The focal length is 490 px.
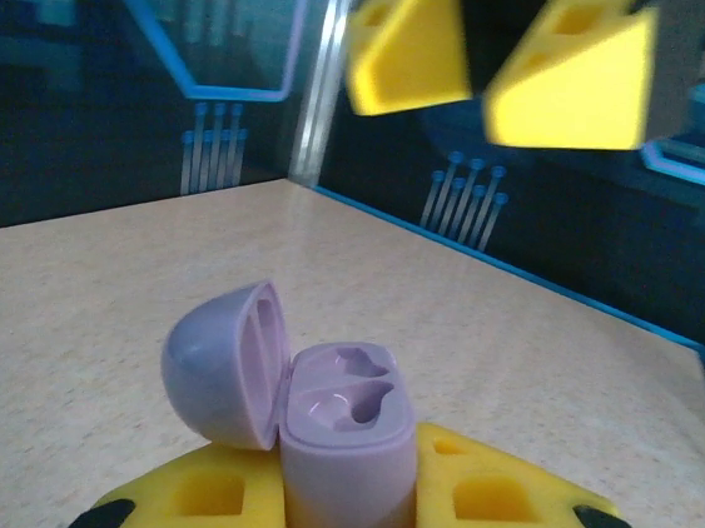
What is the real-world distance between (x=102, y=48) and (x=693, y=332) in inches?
33.39

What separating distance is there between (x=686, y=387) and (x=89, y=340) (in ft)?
2.013

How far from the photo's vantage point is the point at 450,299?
1.993 ft

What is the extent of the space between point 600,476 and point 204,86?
0.647 m

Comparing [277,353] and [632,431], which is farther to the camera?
[632,431]

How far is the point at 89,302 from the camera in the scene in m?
0.424

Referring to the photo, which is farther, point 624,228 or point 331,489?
point 624,228

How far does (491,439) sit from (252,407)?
368 mm

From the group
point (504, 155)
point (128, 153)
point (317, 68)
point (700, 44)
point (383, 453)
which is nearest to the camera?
point (383, 453)

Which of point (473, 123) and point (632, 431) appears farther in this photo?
point (473, 123)

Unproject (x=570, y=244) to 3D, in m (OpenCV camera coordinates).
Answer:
(0.334, -0.029, 0.750)

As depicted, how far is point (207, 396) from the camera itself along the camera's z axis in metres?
0.065

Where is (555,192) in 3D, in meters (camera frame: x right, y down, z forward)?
(0.308, -0.109, 0.744)

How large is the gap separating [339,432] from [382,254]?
0.624 metres

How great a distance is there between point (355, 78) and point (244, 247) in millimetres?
471

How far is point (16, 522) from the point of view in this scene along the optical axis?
24.3cm

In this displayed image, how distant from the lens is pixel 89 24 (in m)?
0.510

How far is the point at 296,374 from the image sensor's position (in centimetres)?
8.2

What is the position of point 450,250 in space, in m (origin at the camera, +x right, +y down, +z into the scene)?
(0.153, -0.020, 0.771)

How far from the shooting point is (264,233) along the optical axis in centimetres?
65.7

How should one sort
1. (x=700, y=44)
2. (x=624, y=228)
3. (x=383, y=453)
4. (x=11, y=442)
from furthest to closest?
(x=624, y=228) > (x=11, y=442) > (x=700, y=44) > (x=383, y=453)

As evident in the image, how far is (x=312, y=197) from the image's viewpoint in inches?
33.48

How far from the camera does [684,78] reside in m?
0.133
